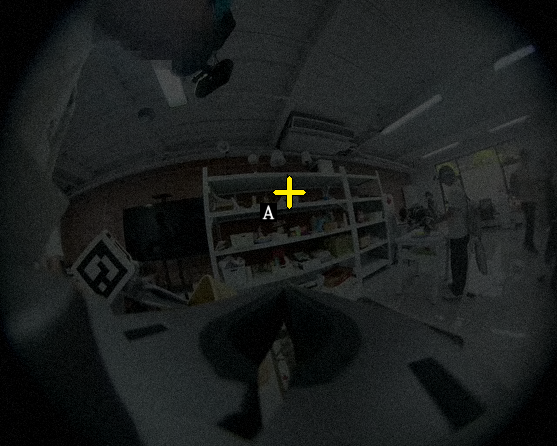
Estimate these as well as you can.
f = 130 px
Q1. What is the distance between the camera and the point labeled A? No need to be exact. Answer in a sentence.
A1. The point labeled A sits 7 ft from the camera.

